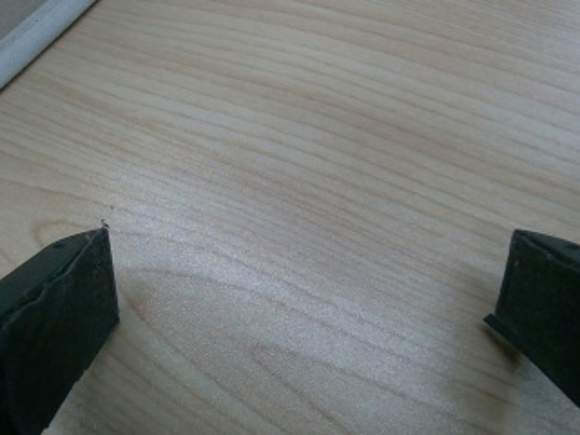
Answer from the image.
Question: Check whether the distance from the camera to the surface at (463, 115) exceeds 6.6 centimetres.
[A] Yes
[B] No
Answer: A

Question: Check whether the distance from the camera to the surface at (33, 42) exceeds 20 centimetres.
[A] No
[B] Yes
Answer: A

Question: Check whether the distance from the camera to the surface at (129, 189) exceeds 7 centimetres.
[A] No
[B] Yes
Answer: B

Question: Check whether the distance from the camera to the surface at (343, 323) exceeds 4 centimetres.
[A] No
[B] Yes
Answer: B

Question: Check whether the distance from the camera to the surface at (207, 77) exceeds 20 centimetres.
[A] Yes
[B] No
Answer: B

